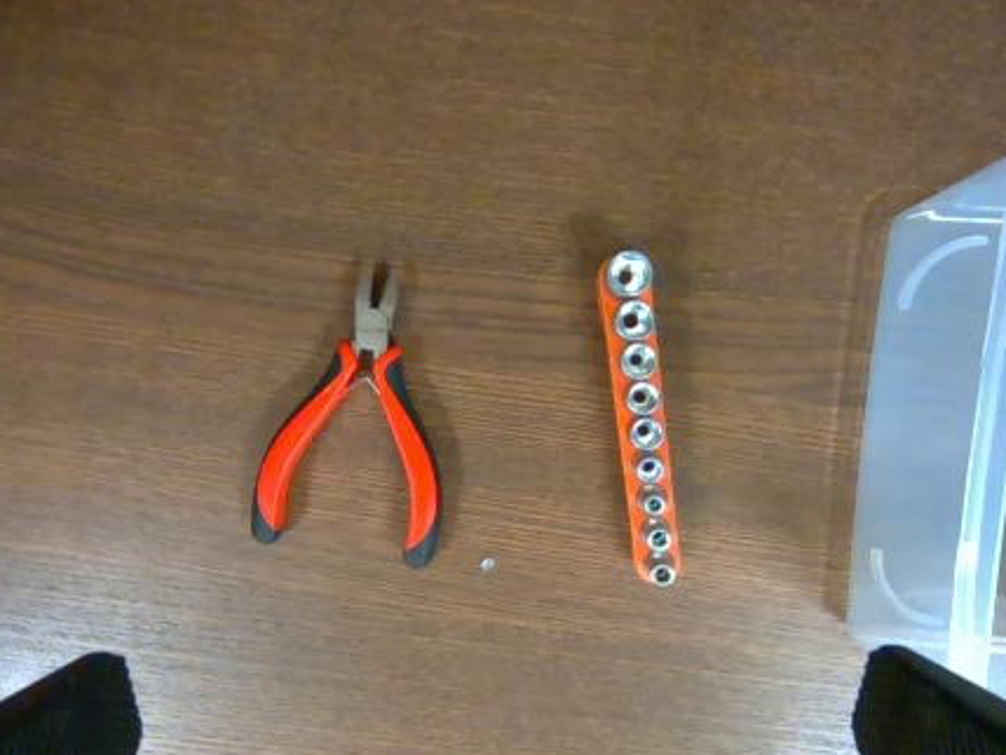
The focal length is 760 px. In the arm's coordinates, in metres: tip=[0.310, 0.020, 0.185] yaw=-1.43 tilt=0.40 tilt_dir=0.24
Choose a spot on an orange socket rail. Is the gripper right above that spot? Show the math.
Orange socket rail: at (627, 298)
Where the gripper would land: (519, 479)
Offset right in the picture ≈ 0.038 m
Offset up in the picture ≈ 0.066 m
Picture right, in the arm's axes = (cos(yaw), sin(yaw)) = (cos(-1.43), sin(-1.43)) = (0.140, -0.990)
Picture up, in the arm's axes = (-sin(yaw), cos(yaw)) = (0.990, 0.140)
Move = offset right × picture right + offset up × picture up = 0.038 × (0.140, -0.990) + 0.066 × (0.990, 0.140) = (0.071, -0.028) m
Goal = tip + move = (0.310, 0.020) + (0.071, -0.028) = (0.381, -0.008) m
Distance to move = √(0.071² + (-0.028)²) = 0.076 m
Lined up (within 0.02 m)? 0.076 ≥ 0.02, so no
